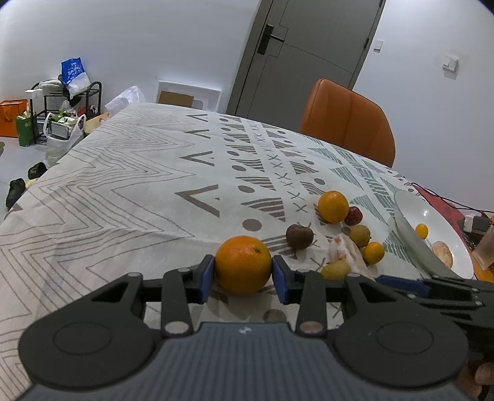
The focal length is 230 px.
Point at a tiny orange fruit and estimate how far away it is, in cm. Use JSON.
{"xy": [242, 259], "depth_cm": 13.8}
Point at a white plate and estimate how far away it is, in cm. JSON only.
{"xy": [412, 210], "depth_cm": 34.8}
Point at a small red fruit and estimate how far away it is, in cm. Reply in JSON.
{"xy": [354, 217], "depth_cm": 26.7}
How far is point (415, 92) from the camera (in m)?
0.933
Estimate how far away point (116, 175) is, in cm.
21.6
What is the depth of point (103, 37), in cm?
108.8
